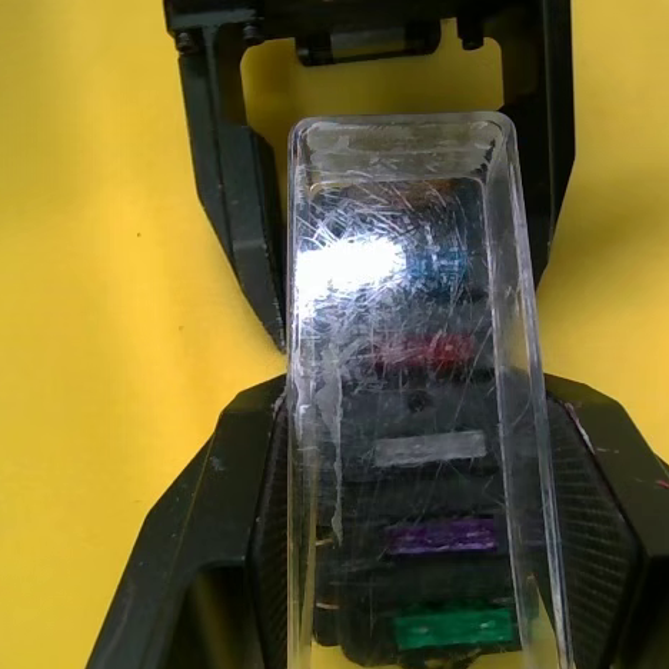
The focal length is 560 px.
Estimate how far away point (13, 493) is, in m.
0.119
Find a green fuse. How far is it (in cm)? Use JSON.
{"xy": [452, 628], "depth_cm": 8.0}
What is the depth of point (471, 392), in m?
0.087
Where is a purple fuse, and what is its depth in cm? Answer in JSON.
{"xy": [452, 535], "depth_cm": 8.2}
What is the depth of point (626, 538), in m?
0.060
